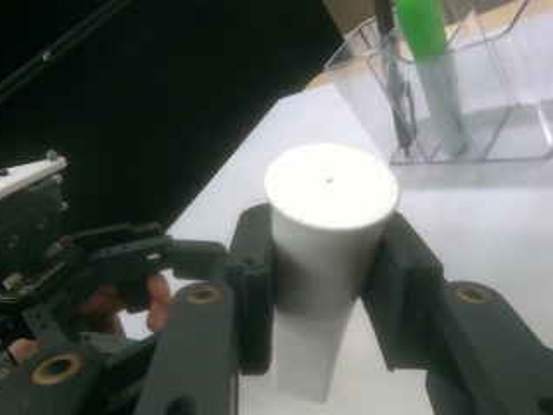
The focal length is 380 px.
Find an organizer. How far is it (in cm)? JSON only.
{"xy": [479, 106], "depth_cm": 22.2}
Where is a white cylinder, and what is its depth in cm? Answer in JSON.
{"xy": [332, 189], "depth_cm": 7.9}
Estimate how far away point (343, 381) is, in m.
0.21
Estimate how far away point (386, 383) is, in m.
0.19
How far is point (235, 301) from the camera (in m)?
0.07
